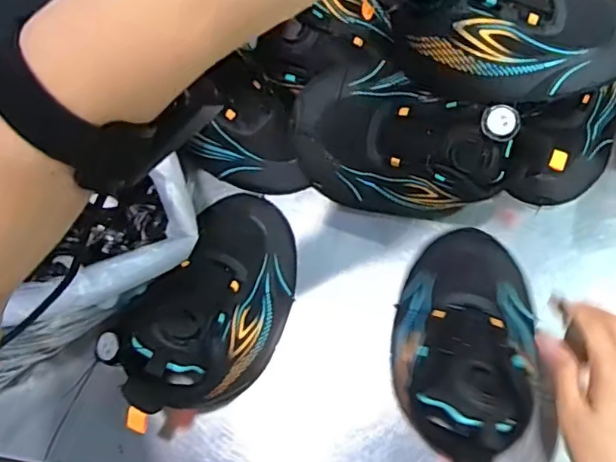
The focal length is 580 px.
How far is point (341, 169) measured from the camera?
486 millimetres

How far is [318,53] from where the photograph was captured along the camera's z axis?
485mm

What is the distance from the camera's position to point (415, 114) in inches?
17.76

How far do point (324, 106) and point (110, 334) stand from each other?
0.24 metres

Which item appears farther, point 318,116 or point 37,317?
point 318,116

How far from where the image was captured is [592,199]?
0.50 m

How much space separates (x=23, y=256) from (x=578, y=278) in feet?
1.36

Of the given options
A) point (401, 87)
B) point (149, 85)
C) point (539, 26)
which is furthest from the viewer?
point (401, 87)

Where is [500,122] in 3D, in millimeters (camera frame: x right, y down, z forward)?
(141, -79, 417)

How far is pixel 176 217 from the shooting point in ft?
1.33

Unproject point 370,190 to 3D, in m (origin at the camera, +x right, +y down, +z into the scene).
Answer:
(0.054, -0.034, 0.492)

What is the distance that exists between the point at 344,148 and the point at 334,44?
0.09m

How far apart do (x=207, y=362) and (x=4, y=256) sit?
7.41 inches

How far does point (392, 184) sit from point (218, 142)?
15.6 cm

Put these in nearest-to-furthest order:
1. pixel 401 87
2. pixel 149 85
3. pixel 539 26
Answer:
pixel 149 85
pixel 539 26
pixel 401 87

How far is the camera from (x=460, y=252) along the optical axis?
1.565 ft

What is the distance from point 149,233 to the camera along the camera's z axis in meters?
0.43

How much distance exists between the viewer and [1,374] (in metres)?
0.47

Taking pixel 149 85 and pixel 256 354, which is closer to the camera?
pixel 149 85

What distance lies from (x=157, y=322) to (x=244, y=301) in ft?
0.23

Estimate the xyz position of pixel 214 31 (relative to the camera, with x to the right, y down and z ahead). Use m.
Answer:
(-0.034, -0.074, 0.224)

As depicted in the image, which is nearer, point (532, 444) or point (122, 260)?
point (122, 260)

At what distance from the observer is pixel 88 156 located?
9.94 inches
